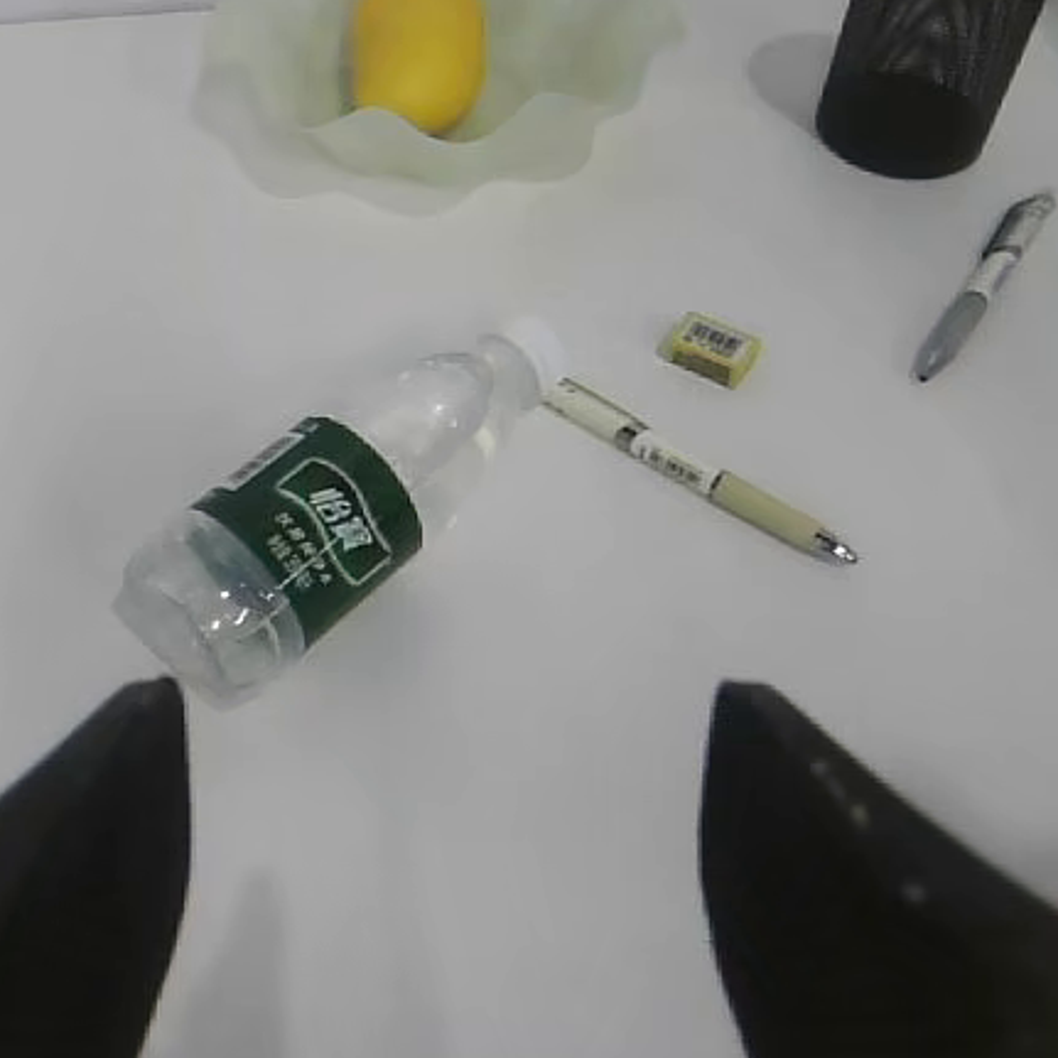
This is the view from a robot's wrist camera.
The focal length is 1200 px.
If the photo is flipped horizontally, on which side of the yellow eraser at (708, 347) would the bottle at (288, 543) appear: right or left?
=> Right
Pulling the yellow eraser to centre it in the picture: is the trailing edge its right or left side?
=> Right
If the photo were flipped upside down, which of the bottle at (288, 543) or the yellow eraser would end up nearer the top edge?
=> The bottle
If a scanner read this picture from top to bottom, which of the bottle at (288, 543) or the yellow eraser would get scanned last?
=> The bottle
